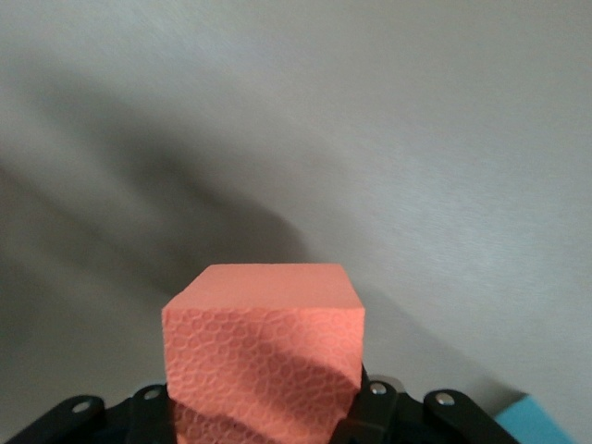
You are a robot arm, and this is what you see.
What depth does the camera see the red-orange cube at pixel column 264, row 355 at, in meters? 0.104
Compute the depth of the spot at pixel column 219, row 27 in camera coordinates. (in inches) 8.2
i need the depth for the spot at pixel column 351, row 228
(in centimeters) 21.6
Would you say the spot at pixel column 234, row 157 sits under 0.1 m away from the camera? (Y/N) N
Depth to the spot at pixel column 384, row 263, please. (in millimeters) 217
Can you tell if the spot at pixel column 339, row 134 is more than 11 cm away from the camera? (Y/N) Y
